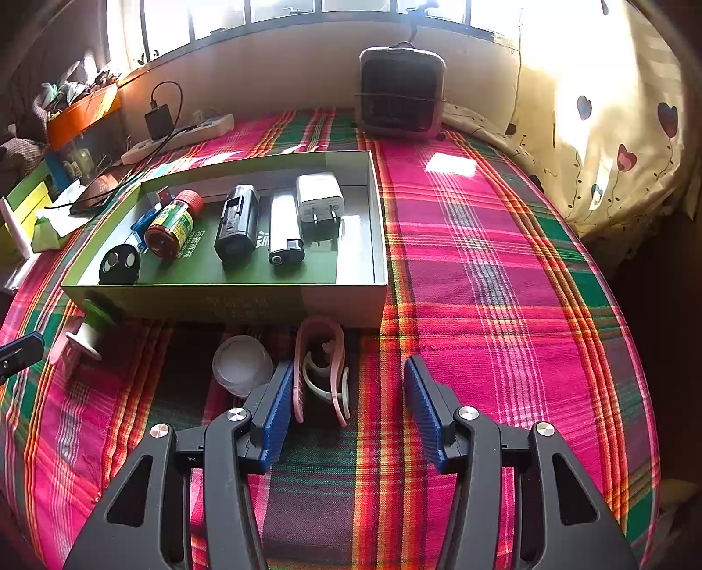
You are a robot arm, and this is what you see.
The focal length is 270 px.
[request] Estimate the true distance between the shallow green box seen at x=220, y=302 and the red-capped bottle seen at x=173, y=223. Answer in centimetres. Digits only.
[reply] 9.5
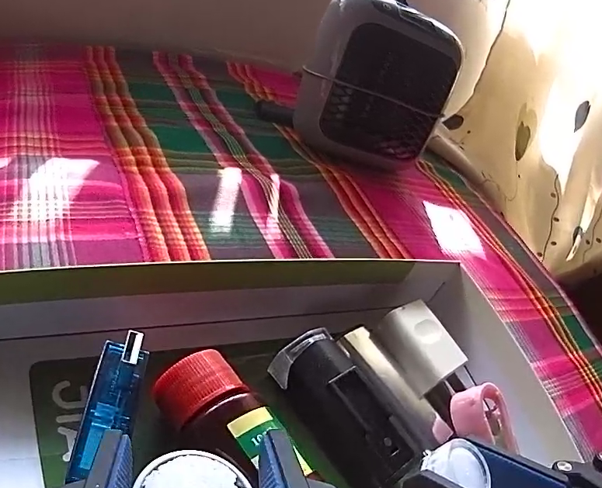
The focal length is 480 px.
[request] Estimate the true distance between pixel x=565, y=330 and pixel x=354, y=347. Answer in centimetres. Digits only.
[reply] 24.0
